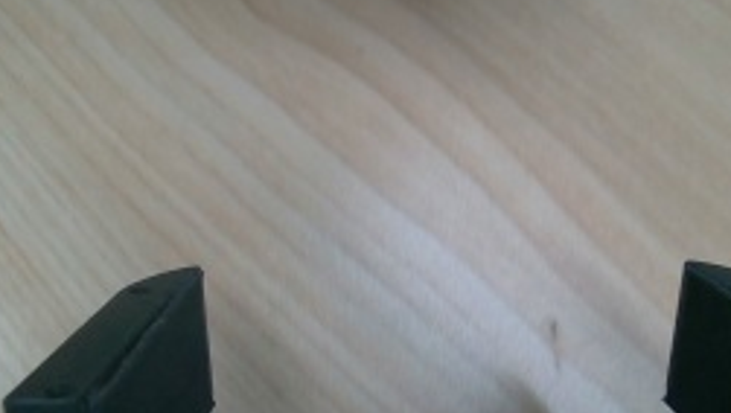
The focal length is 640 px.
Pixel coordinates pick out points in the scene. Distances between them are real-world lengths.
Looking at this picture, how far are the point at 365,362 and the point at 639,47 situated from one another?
112mm

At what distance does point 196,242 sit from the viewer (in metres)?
0.123

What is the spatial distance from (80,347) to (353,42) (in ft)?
0.337

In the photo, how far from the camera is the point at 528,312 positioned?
127mm

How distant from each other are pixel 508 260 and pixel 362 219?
1.25 inches

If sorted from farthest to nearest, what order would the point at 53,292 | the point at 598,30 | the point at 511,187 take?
1. the point at 598,30
2. the point at 511,187
3. the point at 53,292

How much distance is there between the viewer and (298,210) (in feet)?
0.426

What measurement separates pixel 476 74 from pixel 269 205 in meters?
0.061

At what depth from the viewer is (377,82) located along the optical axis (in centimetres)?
14.8

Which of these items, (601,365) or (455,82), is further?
(455,82)

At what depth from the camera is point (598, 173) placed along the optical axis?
14.6 centimetres

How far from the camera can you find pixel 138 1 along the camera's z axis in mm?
148

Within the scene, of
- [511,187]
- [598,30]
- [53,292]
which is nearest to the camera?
[53,292]

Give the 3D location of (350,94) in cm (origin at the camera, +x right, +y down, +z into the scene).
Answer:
(-0.3, -2.5, 14.5)

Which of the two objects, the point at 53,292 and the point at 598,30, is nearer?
the point at 53,292

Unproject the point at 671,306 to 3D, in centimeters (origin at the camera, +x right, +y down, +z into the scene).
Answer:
(6.6, 2.2, 13.3)

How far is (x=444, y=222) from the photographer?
134 millimetres

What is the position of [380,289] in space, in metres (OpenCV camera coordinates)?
(0.003, 0.017, 0.125)

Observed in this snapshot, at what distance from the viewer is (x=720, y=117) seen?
160 mm

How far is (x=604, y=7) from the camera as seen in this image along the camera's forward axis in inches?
6.75

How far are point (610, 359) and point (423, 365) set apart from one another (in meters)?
0.039

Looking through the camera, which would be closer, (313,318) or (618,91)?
(313,318)

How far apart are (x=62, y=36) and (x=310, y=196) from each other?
6.4 cm
